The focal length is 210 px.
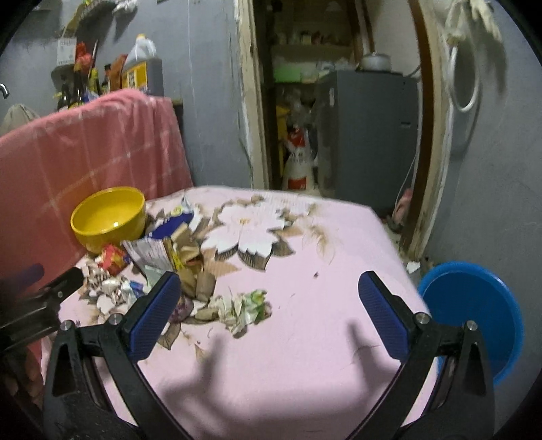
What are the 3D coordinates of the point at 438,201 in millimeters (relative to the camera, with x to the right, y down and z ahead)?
(711, -58, 646)

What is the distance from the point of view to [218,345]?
0.145 meters

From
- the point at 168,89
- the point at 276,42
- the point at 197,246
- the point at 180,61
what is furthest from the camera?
the point at 276,42

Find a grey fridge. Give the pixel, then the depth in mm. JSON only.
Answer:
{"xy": [369, 135], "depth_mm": 908}

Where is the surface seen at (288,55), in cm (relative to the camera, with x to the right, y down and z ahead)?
(19.1, -143.5, 145.9)

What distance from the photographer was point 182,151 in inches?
22.61

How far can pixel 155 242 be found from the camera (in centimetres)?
19.2

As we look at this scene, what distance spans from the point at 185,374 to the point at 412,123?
127.7 cm

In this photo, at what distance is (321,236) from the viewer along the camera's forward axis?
0.233 m

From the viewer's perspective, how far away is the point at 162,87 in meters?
0.467

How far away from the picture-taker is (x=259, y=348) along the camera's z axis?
13.9cm

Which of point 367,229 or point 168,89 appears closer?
point 367,229

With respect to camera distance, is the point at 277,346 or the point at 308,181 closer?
the point at 277,346

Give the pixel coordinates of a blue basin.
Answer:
[474,318]

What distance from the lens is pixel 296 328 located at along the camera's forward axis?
0.150m

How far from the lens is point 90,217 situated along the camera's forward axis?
27.6cm

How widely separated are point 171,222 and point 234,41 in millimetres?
590

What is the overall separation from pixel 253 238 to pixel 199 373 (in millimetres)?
165

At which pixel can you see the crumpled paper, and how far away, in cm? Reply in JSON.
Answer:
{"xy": [242, 306], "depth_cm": 16.5}

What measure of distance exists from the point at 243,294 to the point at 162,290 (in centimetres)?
11.6
